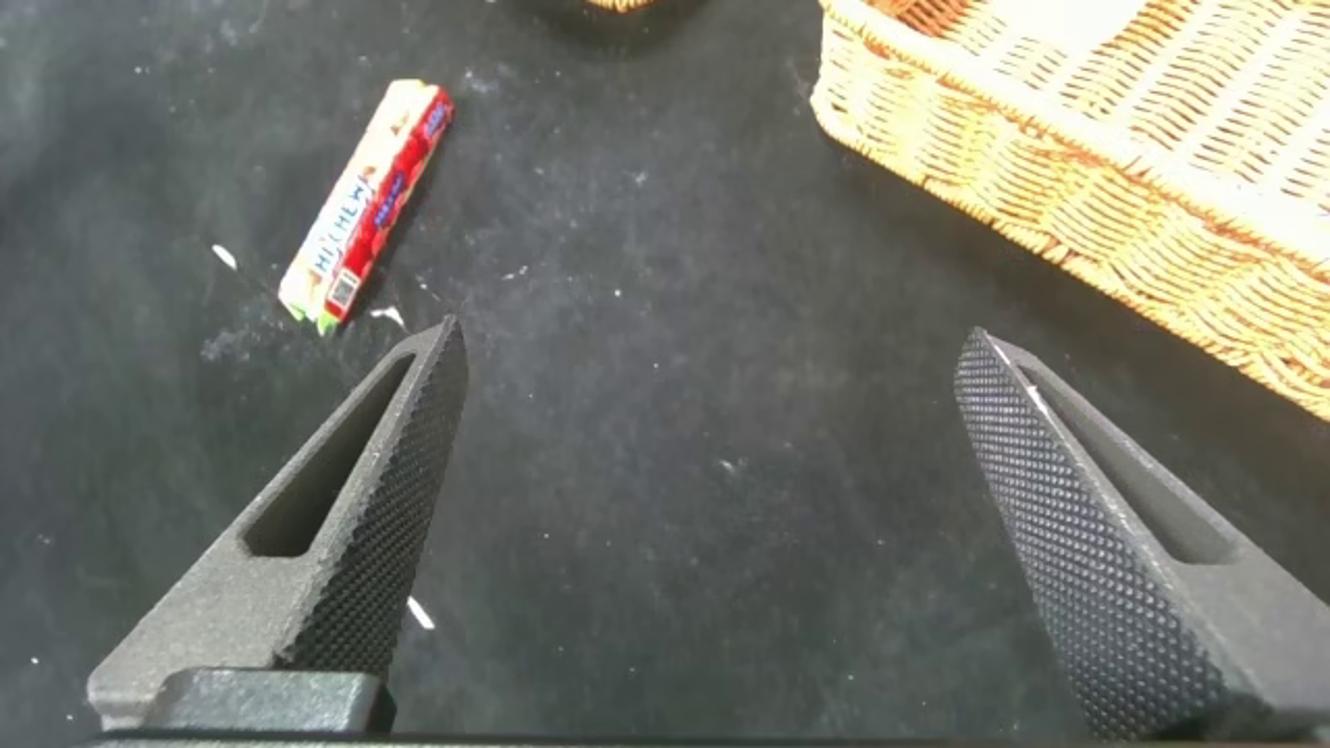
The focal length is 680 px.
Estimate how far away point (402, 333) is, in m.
0.311
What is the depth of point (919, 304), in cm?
26.7
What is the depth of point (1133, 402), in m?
0.239
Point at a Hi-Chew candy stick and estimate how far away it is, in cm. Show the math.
Position in the image: (339, 250)
Edges: (303, 319), (427, 86)
Apparent size = sqrt((427 - 303)**2 + (319 - 86)**2) = 264 px
Real size ~ 13.1 cm
Distance = focal length * real size / apparent size = 680 * 13.1 / 264 = 33.7 cm
